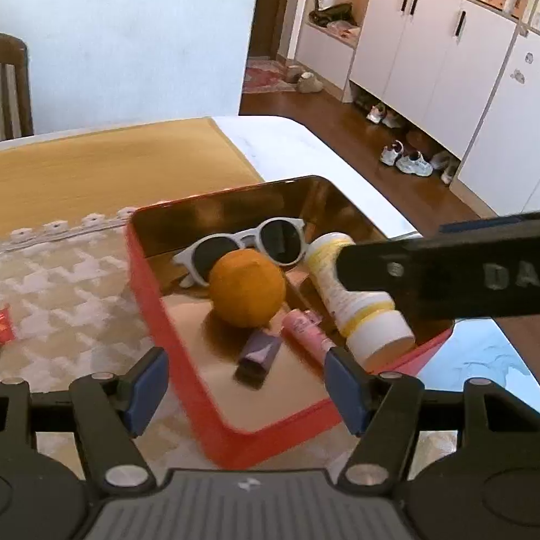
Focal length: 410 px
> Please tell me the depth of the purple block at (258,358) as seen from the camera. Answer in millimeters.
256 mm
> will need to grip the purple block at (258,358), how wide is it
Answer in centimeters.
2.3 cm
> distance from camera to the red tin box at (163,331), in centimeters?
24.2 cm
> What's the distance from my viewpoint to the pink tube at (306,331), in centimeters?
28.2 cm
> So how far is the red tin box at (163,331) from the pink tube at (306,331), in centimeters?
10.1 cm
